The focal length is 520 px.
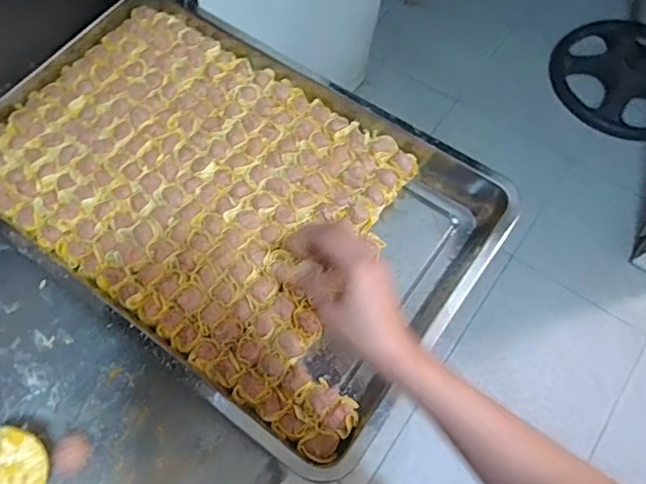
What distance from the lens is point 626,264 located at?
4.961 ft

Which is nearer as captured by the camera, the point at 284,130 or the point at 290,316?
the point at 290,316

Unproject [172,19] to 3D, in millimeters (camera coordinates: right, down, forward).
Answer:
(-205, -300, 699)

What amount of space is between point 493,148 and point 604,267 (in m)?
0.457

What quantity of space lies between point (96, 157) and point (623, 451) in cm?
134.1

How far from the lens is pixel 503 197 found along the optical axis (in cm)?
59.7

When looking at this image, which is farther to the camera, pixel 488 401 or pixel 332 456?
pixel 332 456

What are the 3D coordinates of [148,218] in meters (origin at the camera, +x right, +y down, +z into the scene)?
(-0.197, -0.027, 0.569)

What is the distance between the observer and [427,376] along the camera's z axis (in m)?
0.396

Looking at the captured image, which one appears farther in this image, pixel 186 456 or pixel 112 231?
pixel 112 231

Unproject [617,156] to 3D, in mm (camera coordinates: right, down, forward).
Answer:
(836, -242, 1612)

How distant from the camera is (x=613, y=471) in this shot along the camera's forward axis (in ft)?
4.190

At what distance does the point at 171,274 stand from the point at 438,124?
1.342m

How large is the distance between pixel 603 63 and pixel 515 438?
1.810 metres

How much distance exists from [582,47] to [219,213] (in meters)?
1.711

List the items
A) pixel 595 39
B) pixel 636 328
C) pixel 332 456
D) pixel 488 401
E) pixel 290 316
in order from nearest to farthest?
pixel 488 401, pixel 332 456, pixel 290 316, pixel 636 328, pixel 595 39

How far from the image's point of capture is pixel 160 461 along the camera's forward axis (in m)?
0.488

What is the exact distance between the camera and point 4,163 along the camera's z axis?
57.9 cm

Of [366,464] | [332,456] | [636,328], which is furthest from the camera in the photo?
[636,328]

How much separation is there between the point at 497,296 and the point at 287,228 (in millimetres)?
1032

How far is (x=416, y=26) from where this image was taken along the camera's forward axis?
188.8 cm

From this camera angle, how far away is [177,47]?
67.8 centimetres

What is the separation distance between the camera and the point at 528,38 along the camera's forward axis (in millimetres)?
1848
